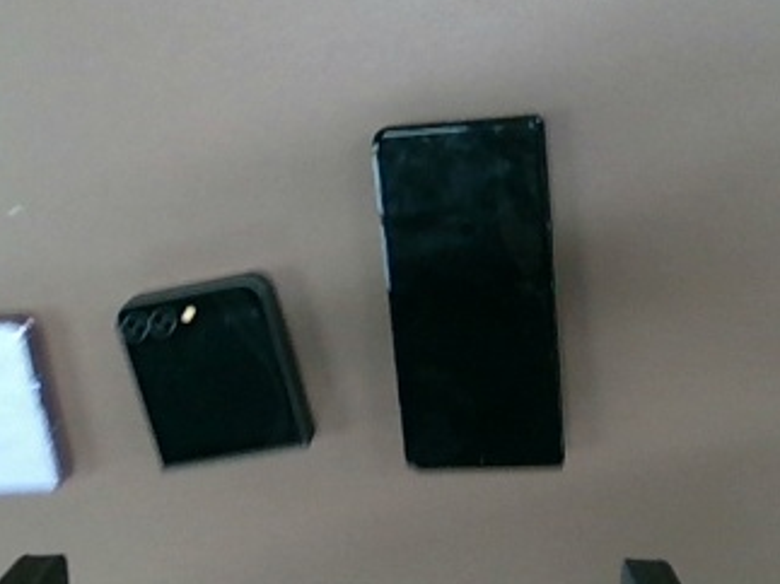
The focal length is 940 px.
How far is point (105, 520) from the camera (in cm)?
46.3
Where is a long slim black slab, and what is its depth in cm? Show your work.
Location: (467, 298)
Endpoints: (459, 122), (480, 467)
Size in pixels = sqrt((480 - 459)^2 + (467 - 122)^2) = 346 px
Physical size ≈ 15.5 cm
Distance = focal length * physical size / size in pixels = 940 * 15.5 / 346 = 42.1 cm
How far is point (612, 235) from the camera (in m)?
0.399
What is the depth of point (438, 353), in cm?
40.6
